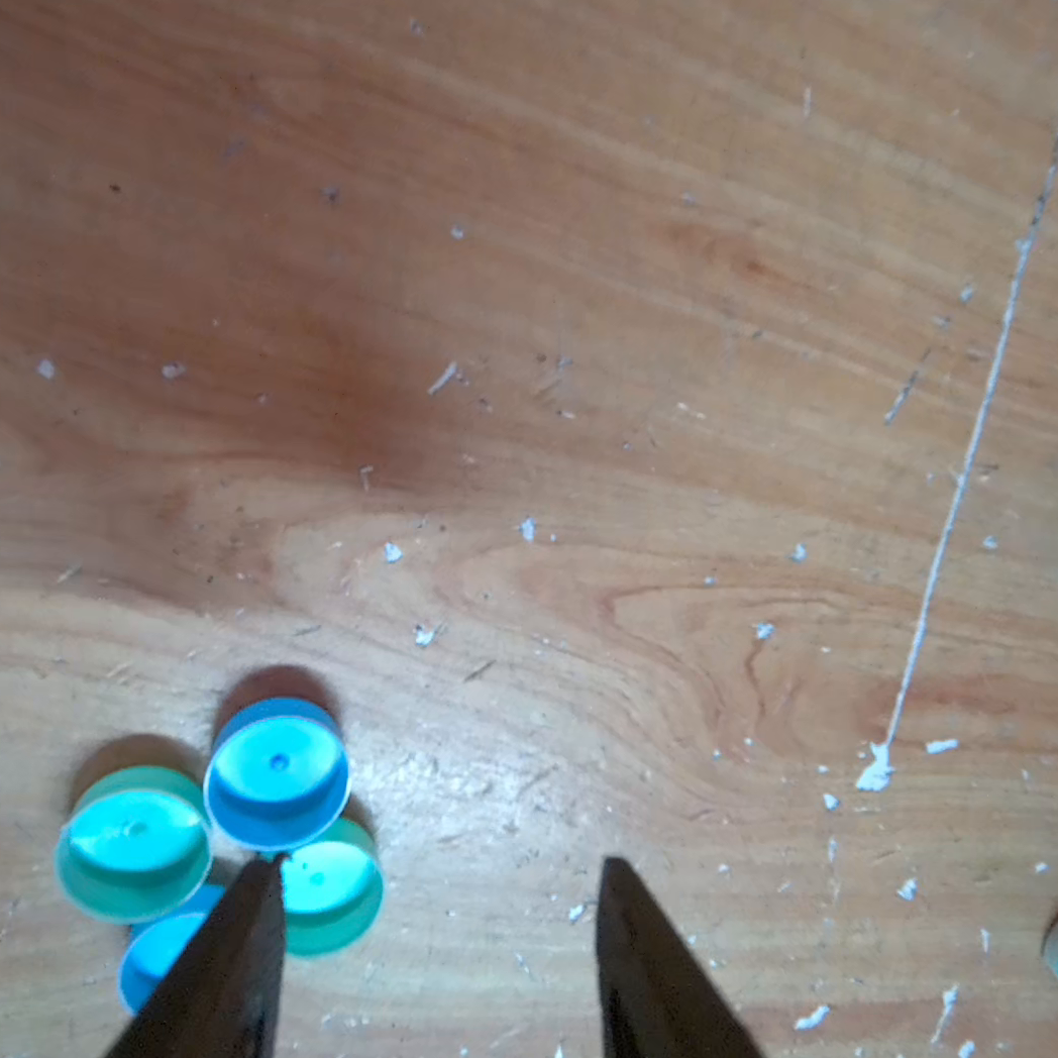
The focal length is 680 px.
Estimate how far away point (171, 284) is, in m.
0.11
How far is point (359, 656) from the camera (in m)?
0.13
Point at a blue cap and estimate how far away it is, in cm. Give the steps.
Pixel: (276, 773)
Edges: (214, 753), (347, 797)
Apparent size = sqrt((347 - 214)**2 + (797 - 753)**2) = 140 px
Physical size ~ 2.7 cm
Depth = focal length * physical size / apparent size = 680 * 2.7 / 140 = 13.1 cm
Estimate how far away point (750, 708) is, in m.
0.16
